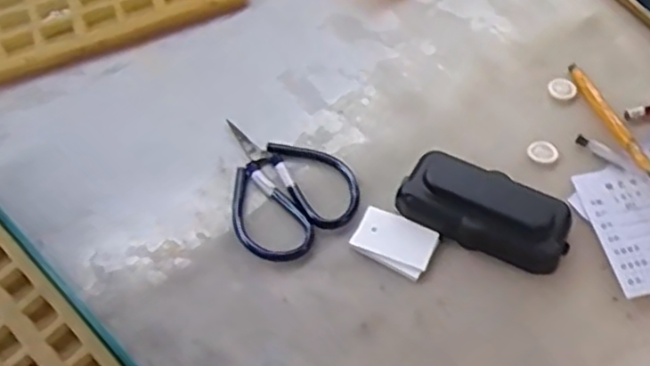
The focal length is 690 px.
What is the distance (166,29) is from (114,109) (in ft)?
0.250

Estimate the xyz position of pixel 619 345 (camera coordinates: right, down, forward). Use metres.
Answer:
(0.173, 0.095, 0.393)

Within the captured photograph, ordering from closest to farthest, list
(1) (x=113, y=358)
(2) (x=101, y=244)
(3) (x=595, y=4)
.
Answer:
(1) (x=113, y=358), (2) (x=101, y=244), (3) (x=595, y=4)

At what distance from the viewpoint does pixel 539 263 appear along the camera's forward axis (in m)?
0.414

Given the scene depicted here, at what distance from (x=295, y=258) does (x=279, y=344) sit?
5.5cm

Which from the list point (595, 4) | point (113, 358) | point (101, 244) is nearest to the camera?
point (113, 358)

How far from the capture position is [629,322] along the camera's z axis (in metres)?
0.399

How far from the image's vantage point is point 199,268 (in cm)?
45.4

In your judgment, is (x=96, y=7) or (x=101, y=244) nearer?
(x=101, y=244)

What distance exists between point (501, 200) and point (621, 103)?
0.137 metres

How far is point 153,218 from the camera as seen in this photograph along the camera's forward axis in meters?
0.469

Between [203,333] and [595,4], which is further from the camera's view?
[595,4]

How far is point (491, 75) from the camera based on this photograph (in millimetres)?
496

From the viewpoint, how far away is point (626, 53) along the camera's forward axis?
0.496m

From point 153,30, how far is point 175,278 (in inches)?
8.11

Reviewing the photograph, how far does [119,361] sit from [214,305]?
0.063 metres

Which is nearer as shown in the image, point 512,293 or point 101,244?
point 512,293

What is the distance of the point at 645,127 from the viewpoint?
1.512 ft

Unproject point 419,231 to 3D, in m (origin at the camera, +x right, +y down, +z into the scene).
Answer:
(0.061, 0.031, 0.437)

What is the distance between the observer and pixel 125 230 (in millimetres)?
468

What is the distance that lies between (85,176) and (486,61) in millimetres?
297

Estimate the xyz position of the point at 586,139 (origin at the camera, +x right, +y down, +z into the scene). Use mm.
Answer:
(180, -30, 463)

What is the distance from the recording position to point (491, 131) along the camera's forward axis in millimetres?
471
